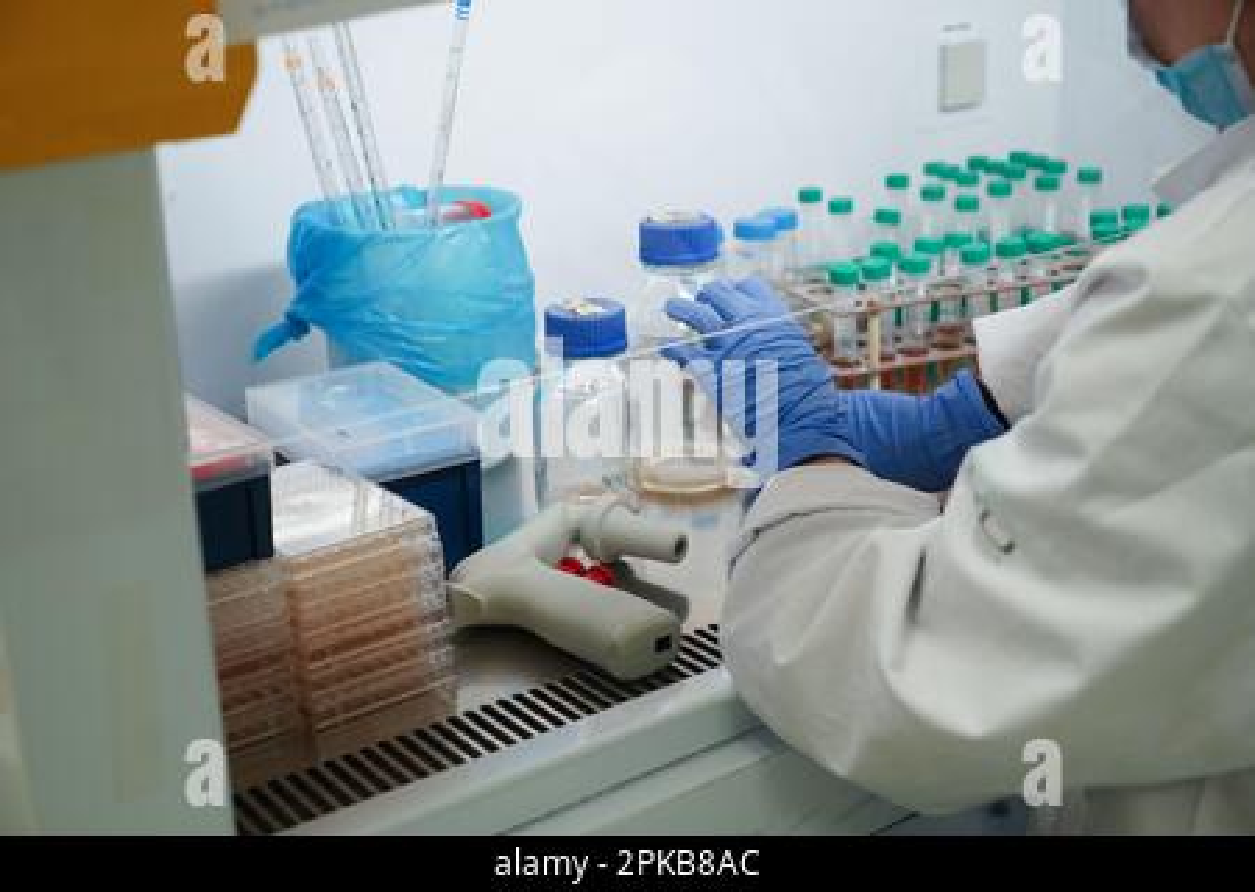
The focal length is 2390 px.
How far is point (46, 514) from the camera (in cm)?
107.9
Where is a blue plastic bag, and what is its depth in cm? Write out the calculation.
Location: (414, 291)
Edge pixels: (297, 285), (534, 294)
Span in pixels = sqrt((534 - 297)**2 + (294 - 285)**2) = 237 px
Actual span ~ 15.8 cm
Distance from the camera = focal length * actual span / span in pixels = 2390 * 15.8 / 237 = 159.3 cm
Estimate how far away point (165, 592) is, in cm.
111.0
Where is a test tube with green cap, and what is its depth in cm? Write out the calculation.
Location: (916, 316)
Edge pixels: (916, 255), (916, 391)
Span in pixels = 391 - 255 = 136 px
Actual span ~ 9.8 cm
Distance from the camera = focal length * actual span / span in pixels = 2390 * 9.8 / 136 = 172.2 cm
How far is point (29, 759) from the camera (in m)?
1.10
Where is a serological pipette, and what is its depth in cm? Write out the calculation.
Location: (363, 124)
Edge pixels: (341, 23), (389, 227)
Span in pixels = sqrt((389 - 341)**2 + (227 - 23)**2) = 210 px
Actual span ~ 14.7 cm
Distance from the camera = focal length * actual span / span in pixels = 2390 * 14.7 / 210 = 167.3 cm
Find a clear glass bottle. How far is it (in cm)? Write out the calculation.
Location: (676, 400)
Edge pixels: (673, 213), (679, 497)
Span in pixels = sqrt((679 - 673)**2 + (497 - 213)**2) = 284 px
Actual span ~ 18.6 cm
Distance from the camera = focal length * actual span / span in pixels = 2390 * 18.6 / 284 = 156.5 cm
